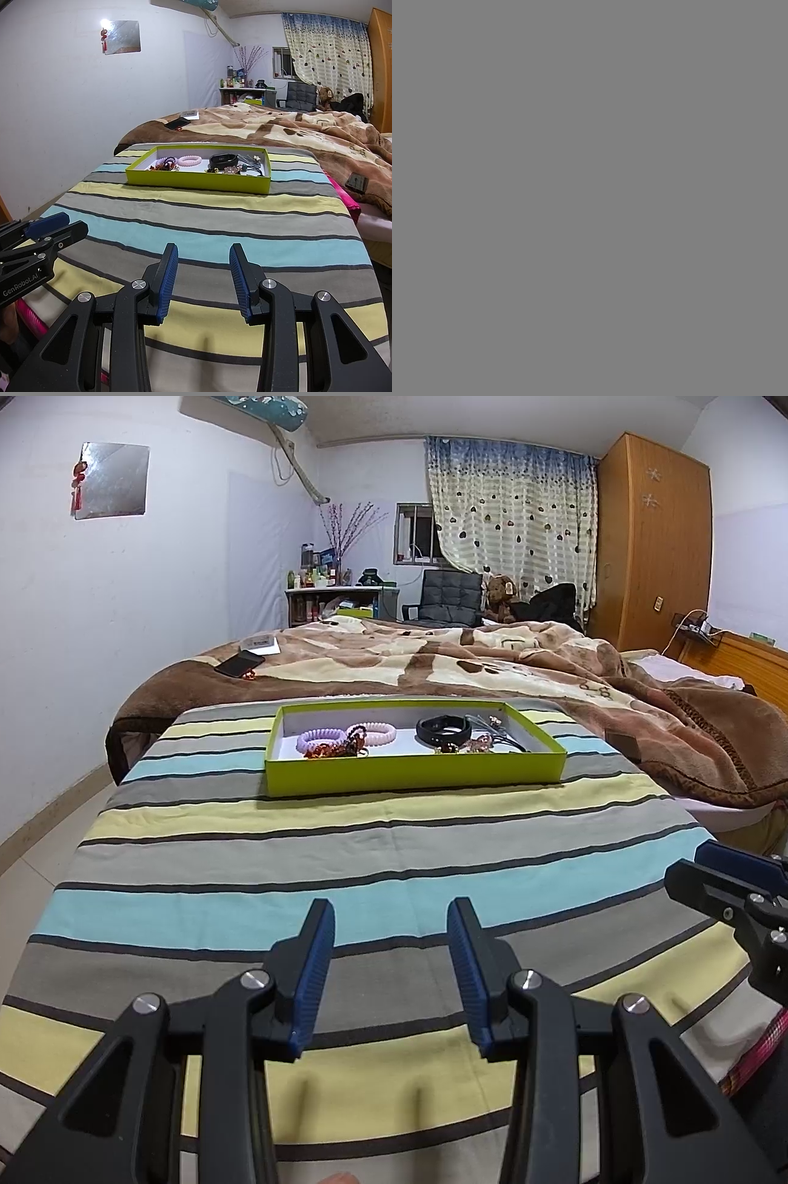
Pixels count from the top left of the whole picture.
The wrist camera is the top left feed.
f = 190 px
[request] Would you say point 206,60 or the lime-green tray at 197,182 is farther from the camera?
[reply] Point 206,60.
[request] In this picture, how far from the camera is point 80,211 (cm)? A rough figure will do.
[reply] 30 cm.
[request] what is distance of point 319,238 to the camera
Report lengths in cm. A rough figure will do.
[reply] 20 cm.
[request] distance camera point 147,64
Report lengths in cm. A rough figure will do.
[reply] 150 cm.
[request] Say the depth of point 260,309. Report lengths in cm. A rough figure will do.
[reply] 6 cm.
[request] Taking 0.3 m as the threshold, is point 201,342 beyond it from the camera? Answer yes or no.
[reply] No.
